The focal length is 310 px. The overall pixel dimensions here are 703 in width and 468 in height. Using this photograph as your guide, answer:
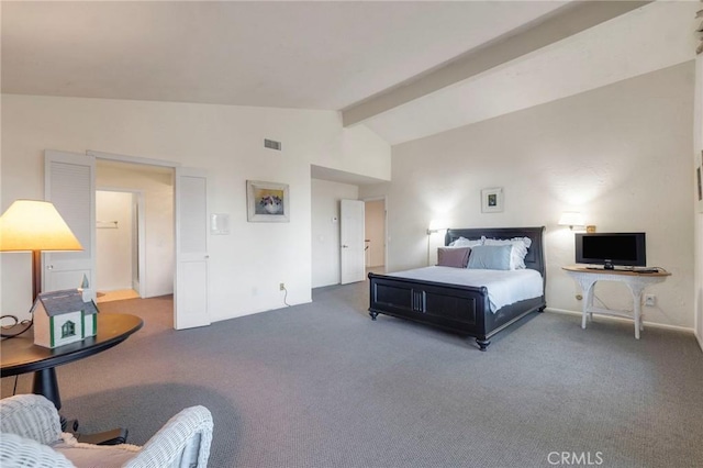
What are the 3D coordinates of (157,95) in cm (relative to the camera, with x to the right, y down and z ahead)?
(-230, -165, 365)

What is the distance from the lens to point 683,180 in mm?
3682

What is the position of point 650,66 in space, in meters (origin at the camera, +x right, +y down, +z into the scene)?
(3.68, -2.06, 3.78)

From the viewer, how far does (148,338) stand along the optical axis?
12.0 feet

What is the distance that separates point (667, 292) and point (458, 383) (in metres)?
3.33

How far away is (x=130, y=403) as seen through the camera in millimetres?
2277

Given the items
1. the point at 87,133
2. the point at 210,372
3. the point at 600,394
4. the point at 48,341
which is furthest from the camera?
the point at 87,133

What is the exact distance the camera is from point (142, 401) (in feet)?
7.57

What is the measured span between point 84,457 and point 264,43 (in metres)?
3.18

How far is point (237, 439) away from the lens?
185cm

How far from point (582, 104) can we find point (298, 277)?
500cm

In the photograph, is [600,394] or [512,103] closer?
[600,394]

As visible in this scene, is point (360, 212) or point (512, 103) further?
point (360, 212)

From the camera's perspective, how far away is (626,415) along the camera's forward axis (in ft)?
6.70

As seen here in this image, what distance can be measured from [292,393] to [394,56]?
361 centimetres

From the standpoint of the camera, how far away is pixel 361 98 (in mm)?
4750

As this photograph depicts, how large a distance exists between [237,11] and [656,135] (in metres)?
4.94

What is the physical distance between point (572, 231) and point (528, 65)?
2.41m

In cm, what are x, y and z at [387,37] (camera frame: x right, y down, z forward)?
(36, -200, 313)

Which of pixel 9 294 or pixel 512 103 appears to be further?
pixel 512 103

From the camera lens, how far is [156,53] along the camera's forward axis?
2.76 m

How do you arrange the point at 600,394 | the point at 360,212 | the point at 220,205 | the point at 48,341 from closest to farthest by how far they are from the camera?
1. the point at 48,341
2. the point at 600,394
3. the point at 220,205
4. the point at 360,212

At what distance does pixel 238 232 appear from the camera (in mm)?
4578
